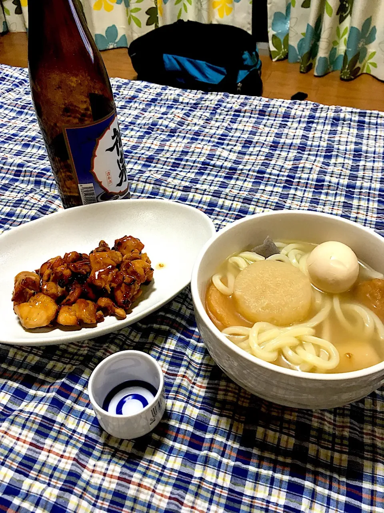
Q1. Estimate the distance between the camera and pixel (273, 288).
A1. around 52.8 cm

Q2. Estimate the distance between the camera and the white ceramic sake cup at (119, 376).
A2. around 52.6 cm

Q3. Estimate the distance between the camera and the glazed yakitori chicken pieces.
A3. around 58.0 cm

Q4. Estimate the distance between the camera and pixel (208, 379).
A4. around 55.2 cm

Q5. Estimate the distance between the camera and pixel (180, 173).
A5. around 81.4 cm

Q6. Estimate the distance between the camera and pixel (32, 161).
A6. around 84.3 cm

